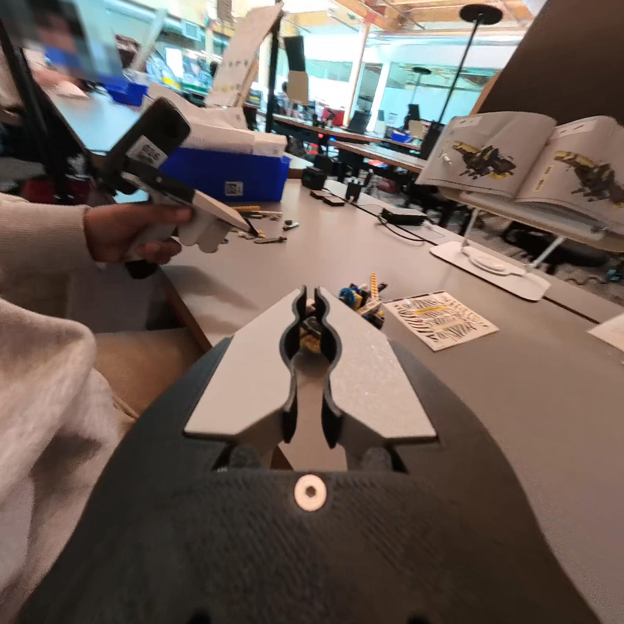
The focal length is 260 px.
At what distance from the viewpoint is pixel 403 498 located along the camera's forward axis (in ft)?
0.161

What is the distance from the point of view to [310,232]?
55.6cm

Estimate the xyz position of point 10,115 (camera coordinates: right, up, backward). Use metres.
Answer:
(-1.715, 1.117, -1.491)

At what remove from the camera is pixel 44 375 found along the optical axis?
14.6 centimetres

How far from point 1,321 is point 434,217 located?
426.6 centimetres

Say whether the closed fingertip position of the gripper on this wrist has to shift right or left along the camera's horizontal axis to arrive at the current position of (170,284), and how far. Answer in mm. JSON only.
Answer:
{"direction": "left", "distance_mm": 180}

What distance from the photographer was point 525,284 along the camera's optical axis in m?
0.538

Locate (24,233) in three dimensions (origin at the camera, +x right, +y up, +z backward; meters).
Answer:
(-0.279, 0.076, -0.254)

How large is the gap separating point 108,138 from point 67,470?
94.4cm

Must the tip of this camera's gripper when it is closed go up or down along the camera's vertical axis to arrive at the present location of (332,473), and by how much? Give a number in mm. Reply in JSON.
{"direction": "down", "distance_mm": 47}

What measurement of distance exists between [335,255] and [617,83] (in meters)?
0.482

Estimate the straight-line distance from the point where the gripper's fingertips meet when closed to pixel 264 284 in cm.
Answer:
22.7

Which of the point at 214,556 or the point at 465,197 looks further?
the point at 465,197

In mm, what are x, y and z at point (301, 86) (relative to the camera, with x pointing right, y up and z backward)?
(-97, 2147, -2490)

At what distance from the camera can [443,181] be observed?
50.3 centimetres

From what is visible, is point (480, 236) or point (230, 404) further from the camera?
point (480, 236)

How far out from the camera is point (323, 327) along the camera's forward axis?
0.105 meters

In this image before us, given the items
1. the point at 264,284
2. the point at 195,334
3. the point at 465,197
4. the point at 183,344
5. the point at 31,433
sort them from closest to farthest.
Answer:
the point at 31,433 < the point at 195,334 < the point at 183,344 < the point at 264,284 < the point at 465,197

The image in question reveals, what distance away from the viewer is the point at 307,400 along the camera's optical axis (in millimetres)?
235

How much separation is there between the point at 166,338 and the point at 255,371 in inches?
11.29

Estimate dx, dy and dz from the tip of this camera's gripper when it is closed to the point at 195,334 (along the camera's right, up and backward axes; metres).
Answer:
(-0.131, -0.040, -0.143)

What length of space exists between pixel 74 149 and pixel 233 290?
6.556 feet

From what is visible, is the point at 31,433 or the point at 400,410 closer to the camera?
the point at 400,410

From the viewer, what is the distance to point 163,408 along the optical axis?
0.070m

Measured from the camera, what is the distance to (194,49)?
14.668ft

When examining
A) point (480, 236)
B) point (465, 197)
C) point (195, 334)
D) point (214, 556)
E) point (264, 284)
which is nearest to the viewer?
point (214, 556)

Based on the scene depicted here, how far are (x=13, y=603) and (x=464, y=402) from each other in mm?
324
